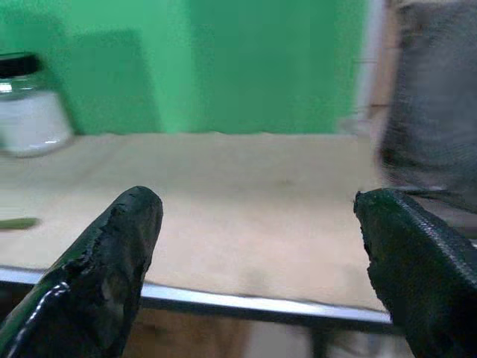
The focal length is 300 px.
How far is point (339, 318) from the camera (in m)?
0.228
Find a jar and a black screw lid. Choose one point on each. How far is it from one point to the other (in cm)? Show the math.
Jar: at (25, 95), depth ≈ 46.3 cm
Black screw lid: at (20, 63), depth ≈ 45.2 cm
Gap across the image ≈ 4.4 cm
Depth gap = 46.3 - 45.2 = 1.1 cm
Total distance = √(gap across the image² + depth gap²) = √(4.4² + 1.1²) = 4.5 cm
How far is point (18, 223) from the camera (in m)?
0.334
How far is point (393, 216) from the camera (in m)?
0.078
